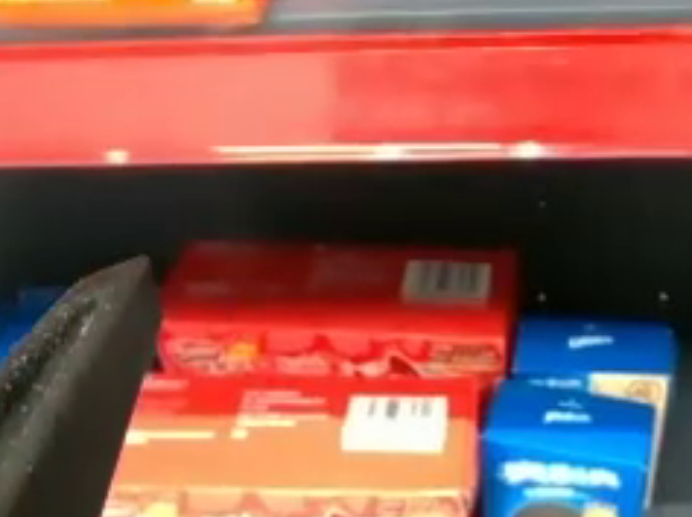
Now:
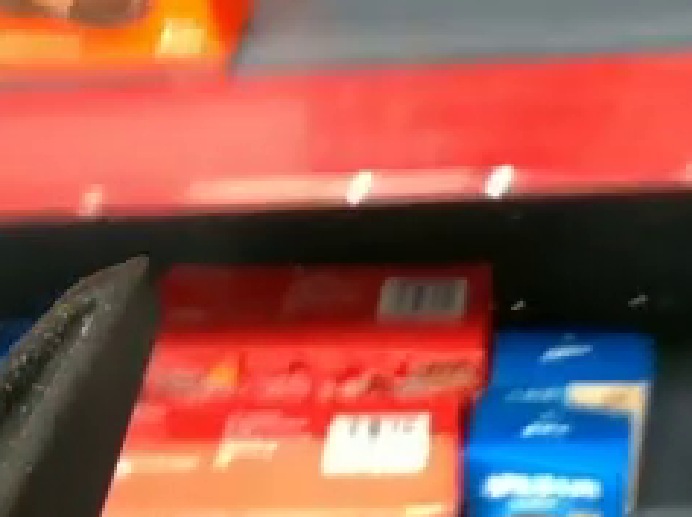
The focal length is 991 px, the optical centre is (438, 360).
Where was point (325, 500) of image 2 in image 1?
[340, 480]
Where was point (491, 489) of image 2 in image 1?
[508, 475]
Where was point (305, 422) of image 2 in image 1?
[322, 400]
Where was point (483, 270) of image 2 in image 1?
[507, 255]
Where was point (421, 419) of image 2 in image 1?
[440, 402]
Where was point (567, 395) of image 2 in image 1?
[590, 384]
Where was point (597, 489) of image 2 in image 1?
[614, 480]
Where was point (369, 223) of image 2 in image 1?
[395, 195]
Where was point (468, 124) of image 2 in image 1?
[499, 94]
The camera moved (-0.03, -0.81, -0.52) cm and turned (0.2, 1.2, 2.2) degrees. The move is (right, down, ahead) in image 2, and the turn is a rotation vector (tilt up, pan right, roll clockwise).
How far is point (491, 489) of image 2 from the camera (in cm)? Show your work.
Same point in image 1: (508, 475)
Lens distortion: small
With the camera's turn undone = (508, 475) rotated by (-0.2, -1.2, -2.2) degrees = (492, 476)
Parallax in y = 476 − 489 = -13 px
Pixels from centre = 476 − 360 = 116 px
Depth = (focal length × move down − pixels from centre × move ahead) / parallax = (991 × (-0.81) − 116 × (-0.52)) / (-13) = (-802.71 − (-60.32)) / (-13) = -742.39 / (-13) = 57.1 cm
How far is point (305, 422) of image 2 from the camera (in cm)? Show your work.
Same point in image 1: (322, 400)
Lens distortion: small
With the camera's turn undone = (322, 400) rotated by (-0.2, -1.2, -2.2) degrees = (303, 408)
Parallax in y = 408 − 422 = -14 px
Pixels from centre = 408 − 360 = 48 px
Depth = (focal length × move down − pixels from centre × move ahead) / parallax = (991 × (-0.81) − 48 × (-0.52)) / (-14) = (-802.71 − (-24.96)) / (-14) = -777.75 / (-14) = 55.6 cm
